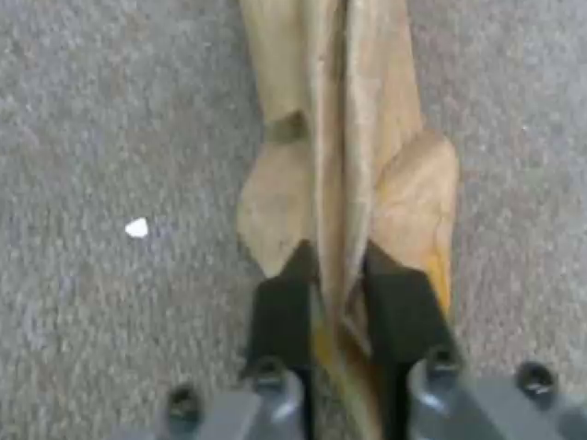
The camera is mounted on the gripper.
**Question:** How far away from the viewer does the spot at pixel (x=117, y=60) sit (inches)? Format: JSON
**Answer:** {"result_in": 6.2}

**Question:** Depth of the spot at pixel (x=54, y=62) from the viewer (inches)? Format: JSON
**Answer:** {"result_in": 6.0}

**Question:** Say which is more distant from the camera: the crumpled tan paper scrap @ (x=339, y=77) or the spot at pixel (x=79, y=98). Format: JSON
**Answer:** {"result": "spot at pixel (x=79, y=98)"}

